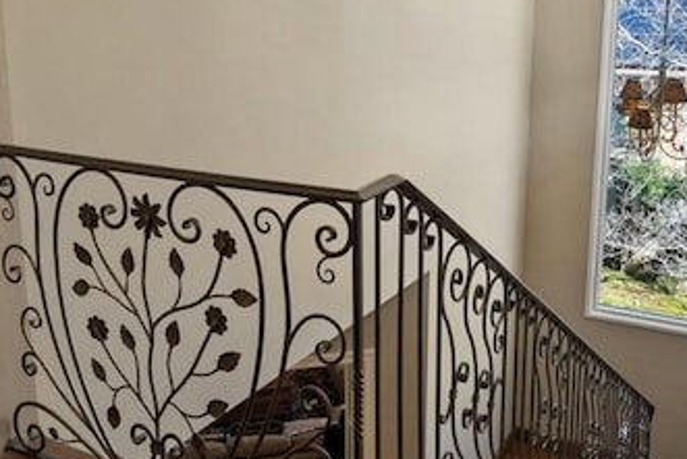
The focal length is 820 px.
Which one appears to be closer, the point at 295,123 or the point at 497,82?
the point at 295,123

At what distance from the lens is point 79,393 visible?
110 inches

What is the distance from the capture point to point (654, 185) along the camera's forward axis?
6.19m

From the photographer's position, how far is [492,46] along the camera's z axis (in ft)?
18.3

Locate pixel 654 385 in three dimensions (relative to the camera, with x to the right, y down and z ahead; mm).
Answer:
(2441, 1208, 6516)

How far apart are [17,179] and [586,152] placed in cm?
485

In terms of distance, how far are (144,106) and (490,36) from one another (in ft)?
10.8

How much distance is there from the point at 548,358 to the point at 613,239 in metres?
2.99

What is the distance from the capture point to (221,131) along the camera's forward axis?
321cm

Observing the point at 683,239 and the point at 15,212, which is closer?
the point at 15,212

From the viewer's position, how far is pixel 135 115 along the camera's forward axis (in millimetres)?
2810

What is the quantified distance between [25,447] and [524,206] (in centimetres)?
484

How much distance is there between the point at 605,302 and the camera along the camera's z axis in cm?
660

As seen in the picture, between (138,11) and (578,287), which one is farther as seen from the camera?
(578,287)

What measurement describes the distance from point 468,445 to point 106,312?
13.4ft

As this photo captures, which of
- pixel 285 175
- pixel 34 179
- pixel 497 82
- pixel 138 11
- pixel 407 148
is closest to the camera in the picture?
pixel 34 179

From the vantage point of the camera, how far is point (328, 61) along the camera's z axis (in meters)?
3.81

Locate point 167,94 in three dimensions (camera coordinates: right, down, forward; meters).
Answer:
(-0.64, -0.49, 2.93)

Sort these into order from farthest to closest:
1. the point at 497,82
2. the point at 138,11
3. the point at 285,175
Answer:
the point at 497,82 → the point at 285,175 → the point at 138,11

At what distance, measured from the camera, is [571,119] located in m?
6.31

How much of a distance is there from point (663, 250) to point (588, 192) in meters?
0.71

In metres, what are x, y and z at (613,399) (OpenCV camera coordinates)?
(1.62, 1.01, 5.00)

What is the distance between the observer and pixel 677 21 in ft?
19.1
